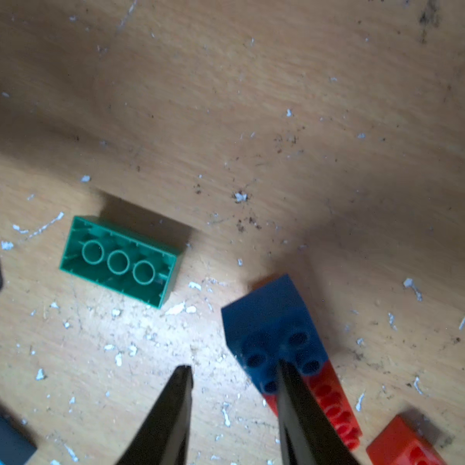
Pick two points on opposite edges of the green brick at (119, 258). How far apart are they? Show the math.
Physical size ≈ 3.4 cm
Edges: (108, 288), (131, 231)
Apparent size = √((131 - 108)² + (288 - 231)²) = 61 px
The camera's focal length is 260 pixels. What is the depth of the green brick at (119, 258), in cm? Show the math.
Distance from the camera = focal length · physical size / apparent size = 260 · 3.4 / 61 = 14.5 cm
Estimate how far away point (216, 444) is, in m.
0.18
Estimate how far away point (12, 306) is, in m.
0.18
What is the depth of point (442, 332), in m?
0.16
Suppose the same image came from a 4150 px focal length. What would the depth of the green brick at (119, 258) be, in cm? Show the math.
Distance from the camera = focal length · physical size / apparent size = 4150 · 3.4 / 61 = 231.3 cm
